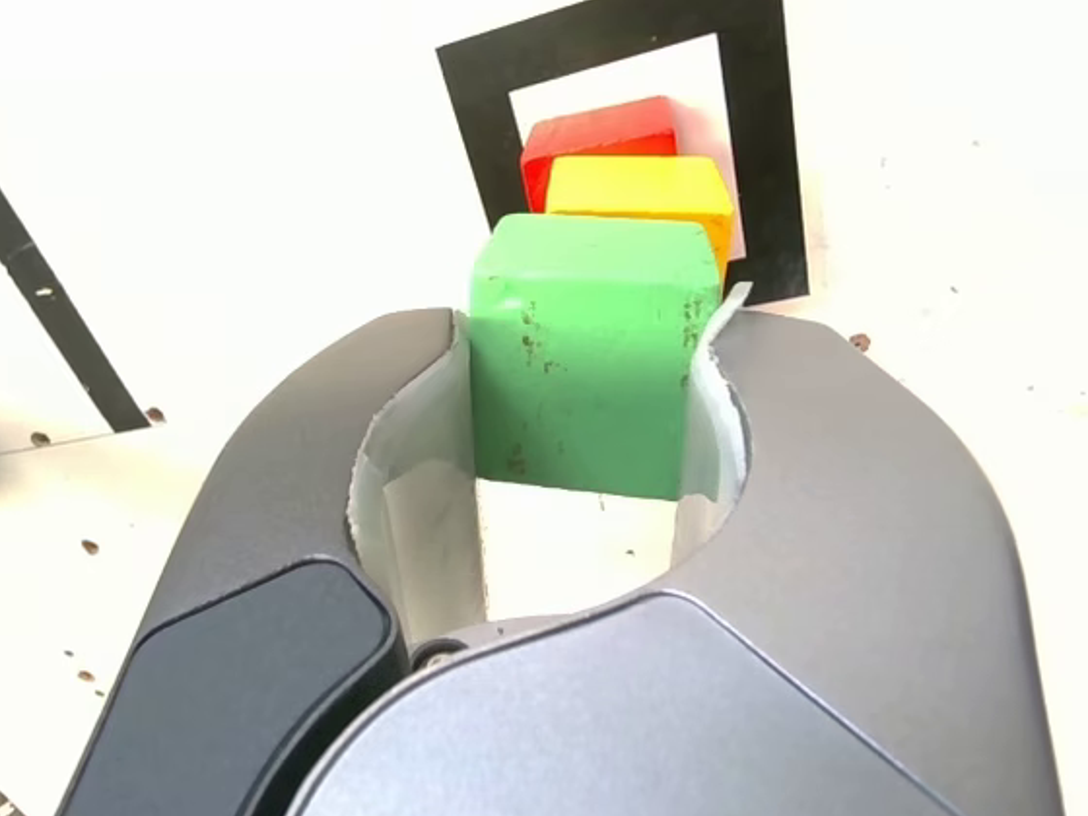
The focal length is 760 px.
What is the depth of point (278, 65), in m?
0.237
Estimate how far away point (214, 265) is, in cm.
28.0
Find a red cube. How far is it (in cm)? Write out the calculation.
Location: (640, 129)
Edge pixels: (523, 174), (675, 110)
Size in pixels = √((675 - 523)² + (174 - 110)²) = 165 px
Actual size ≈ 4.6 cm
Distance from the camera = focal length · actual size / size in pixels = 760 · 4.6 / 165 = 21.2 cm
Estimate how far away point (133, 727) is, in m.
0.063
